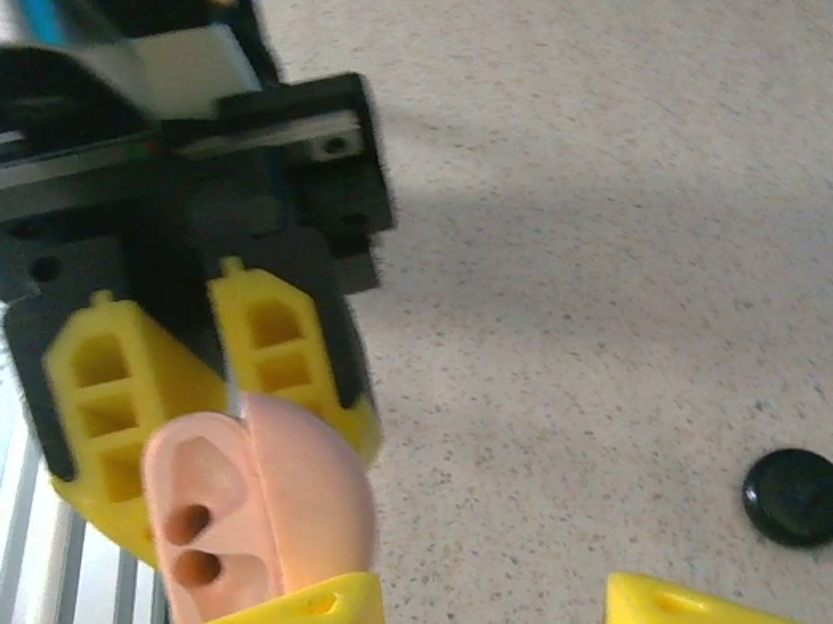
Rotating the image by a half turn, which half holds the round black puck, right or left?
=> Left.
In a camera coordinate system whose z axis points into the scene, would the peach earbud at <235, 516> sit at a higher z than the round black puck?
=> No.
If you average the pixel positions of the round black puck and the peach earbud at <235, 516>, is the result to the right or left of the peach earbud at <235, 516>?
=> Right.
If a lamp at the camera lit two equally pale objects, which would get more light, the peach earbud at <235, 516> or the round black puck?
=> The peach earbud.
